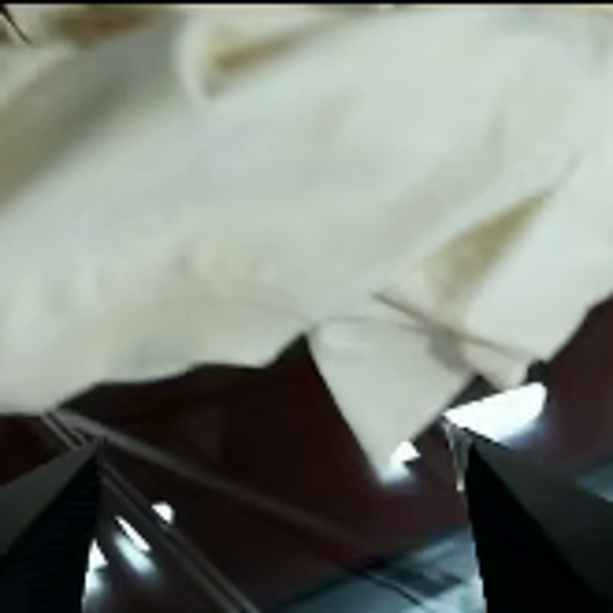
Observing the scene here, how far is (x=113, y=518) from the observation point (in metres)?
0.345

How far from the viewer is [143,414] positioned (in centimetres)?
33.5

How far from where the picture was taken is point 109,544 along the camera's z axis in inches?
13.73

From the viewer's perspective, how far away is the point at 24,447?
0.307 m

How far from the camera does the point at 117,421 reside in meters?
0.328

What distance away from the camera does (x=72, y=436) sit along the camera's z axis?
1.042 ft

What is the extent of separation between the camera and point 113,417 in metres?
0.326

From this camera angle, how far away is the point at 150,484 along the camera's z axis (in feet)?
1.152

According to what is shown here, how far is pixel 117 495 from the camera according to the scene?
0.343 meters
